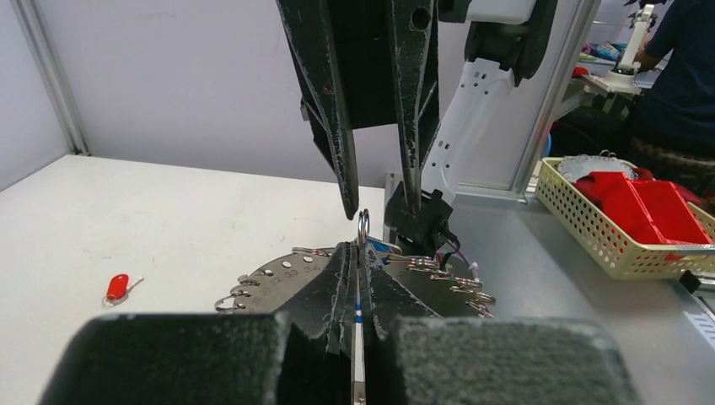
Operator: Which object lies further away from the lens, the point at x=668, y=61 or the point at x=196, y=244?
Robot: The point at x=668, y=61 is the farther one.
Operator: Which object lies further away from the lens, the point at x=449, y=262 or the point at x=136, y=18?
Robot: The point at x=136, y=18 is the farther one.
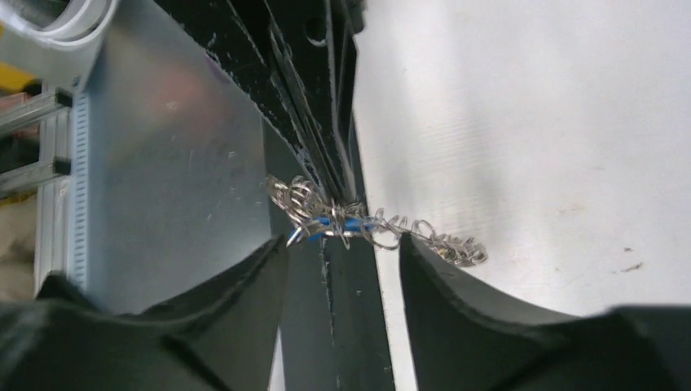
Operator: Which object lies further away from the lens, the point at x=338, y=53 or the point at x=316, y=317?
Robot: The point at x=316, y=317 is the farther one.
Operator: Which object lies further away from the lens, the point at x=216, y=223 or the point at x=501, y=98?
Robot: The point at x=216, y=223 is the farther one.
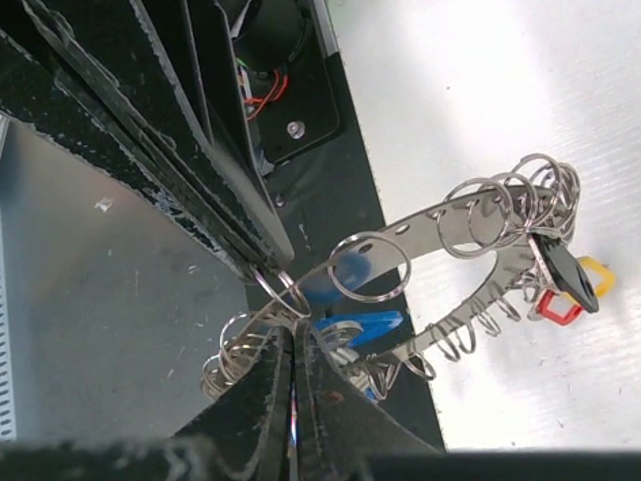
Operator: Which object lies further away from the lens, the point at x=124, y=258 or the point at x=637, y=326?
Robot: The point at x=124, y=258 is the farther one.
